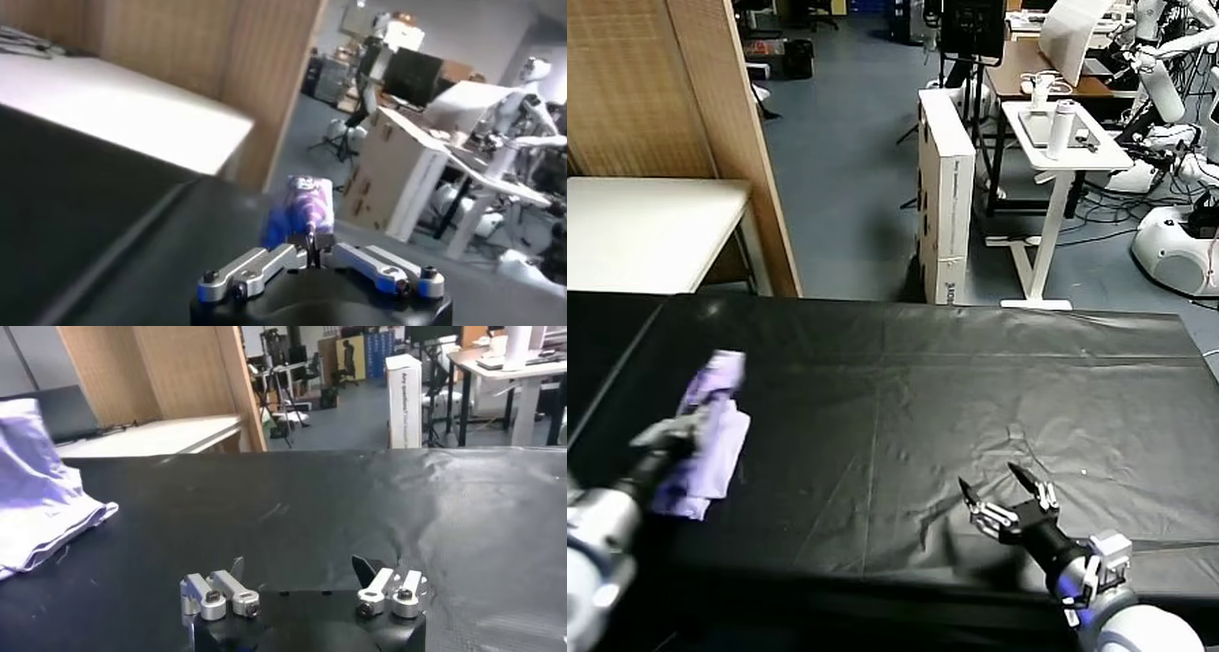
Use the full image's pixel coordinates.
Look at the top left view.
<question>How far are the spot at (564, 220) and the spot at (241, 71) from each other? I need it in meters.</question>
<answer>1.708</answer>
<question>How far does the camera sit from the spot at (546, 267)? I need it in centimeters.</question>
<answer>200.4</answer>
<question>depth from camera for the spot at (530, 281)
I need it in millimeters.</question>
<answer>1914</answer>
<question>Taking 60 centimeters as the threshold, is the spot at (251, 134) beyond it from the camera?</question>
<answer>Yes.</answer>
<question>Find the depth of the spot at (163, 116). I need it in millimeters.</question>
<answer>944</answer>
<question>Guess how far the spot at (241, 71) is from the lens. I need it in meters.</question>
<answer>1.328</answer>
